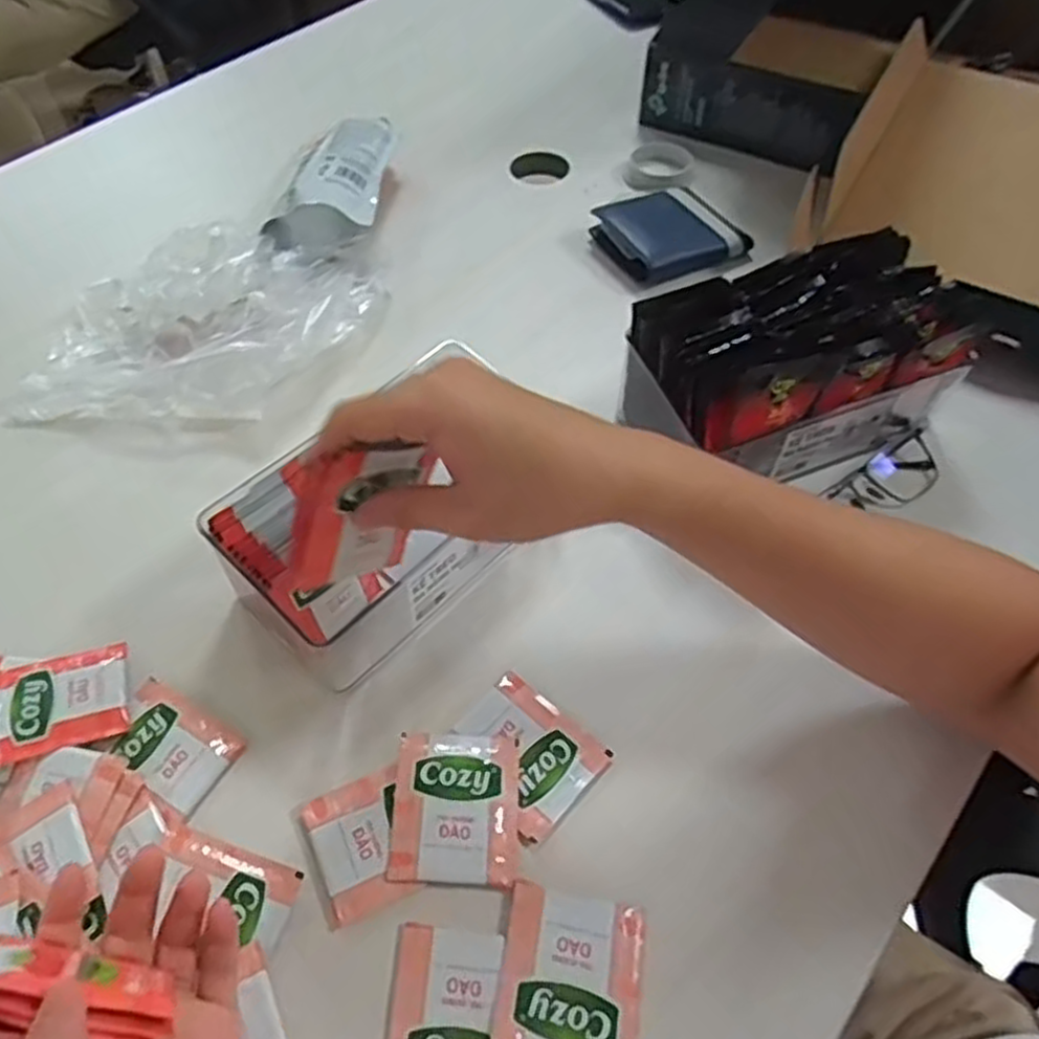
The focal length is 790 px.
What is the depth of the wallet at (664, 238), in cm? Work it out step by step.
Opposite edges: (591, 212), (735, 257)
True size ≈ 13.2 cm
Size in the image = √((735 - 591)² + (257 - 212)²) = 151 px
Distance from the camera = focal length · true size / size in the image = 790 · 13.2 / 151 = 69.1 cm
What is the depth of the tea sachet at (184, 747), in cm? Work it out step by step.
Opposite edges: (135, 692), (229, 768)
True size ≈ 6.8 cm
Size in the image = √((229 - 135)² + (768 - 692)²) = 121 px
Distance from the camera = focal length · true size / size in the image = 790 · 6.8 / 121 = 44.4 cm
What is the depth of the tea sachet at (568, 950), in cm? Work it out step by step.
Opposite edges: (528, 881), (528, 1038)
True size ≈ 7.4 cm
Size in the image = 1038 - 881 = 157 px
Distance from the camera = focal length · true size / size in the image = 790 · 7.4 / 157 = 37.2 cm
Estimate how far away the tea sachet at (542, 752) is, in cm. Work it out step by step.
Opposite edges: (468, 712), (575, 805)
True size ≈ 7.8 cm
Size in the image = √((575 - 468)² + (805 - 712)²) = 142 px
Distance from the camera = focal length · true size / size in the image = 790 · 7.8 / 142 = 43.4 cm
